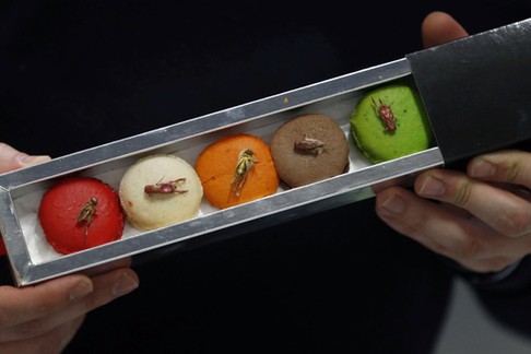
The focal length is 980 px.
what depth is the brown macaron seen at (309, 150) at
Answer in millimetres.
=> 518 millimetres
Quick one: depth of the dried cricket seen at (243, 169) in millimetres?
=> 512 millimetres
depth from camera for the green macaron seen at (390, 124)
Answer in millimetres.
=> 517 millimetres
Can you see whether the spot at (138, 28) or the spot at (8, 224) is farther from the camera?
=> the spot at (138, 28)
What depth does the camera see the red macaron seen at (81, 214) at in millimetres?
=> 514 millimetres
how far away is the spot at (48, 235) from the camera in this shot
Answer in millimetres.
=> 521 millimetres
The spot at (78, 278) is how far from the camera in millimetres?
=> 512 millimetres
